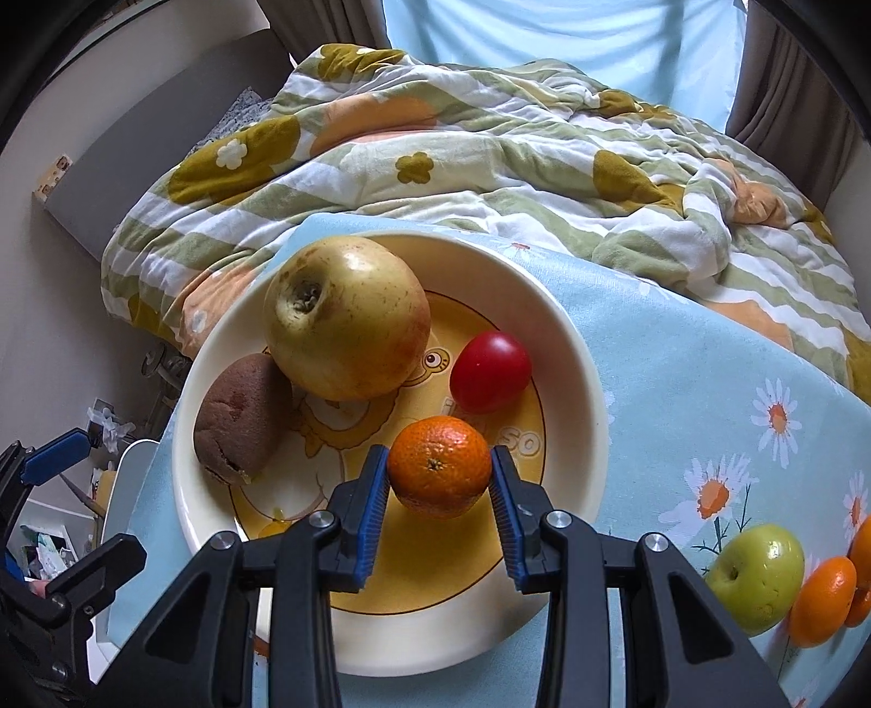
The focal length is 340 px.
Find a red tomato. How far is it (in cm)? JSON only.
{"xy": [489, 371], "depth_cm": 12.8}
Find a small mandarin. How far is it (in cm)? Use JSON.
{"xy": [438, 464], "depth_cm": 10.2}
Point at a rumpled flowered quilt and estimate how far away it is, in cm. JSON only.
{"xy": [489, 164], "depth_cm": 46.5}
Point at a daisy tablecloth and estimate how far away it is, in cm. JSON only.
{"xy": [706, 382], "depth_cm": 13.7}
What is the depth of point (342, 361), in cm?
11.6
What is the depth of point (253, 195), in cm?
51.7
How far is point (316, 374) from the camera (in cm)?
11.9
